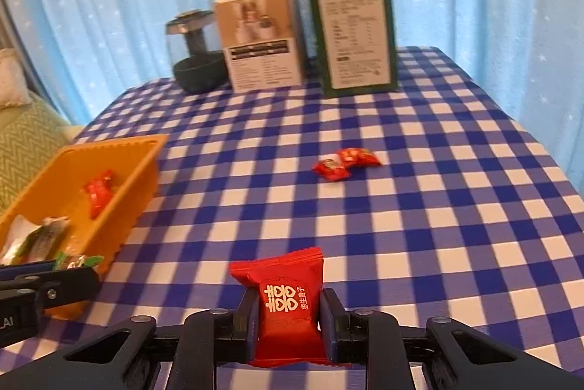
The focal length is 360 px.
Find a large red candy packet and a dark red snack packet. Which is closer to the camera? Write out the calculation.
Large red candy packet: at (289, 282), depth ≈ 13.4 cm
Dark red snack packet: at (328, 168), depth ≈ 39.1 cm
Comparison: 13.4 < 39.1
Closer: large red candy packet
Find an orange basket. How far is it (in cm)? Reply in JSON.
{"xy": [54, 192], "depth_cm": 44.0}
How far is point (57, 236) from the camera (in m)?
0.39
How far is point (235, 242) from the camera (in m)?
0.35
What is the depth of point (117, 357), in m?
0.07
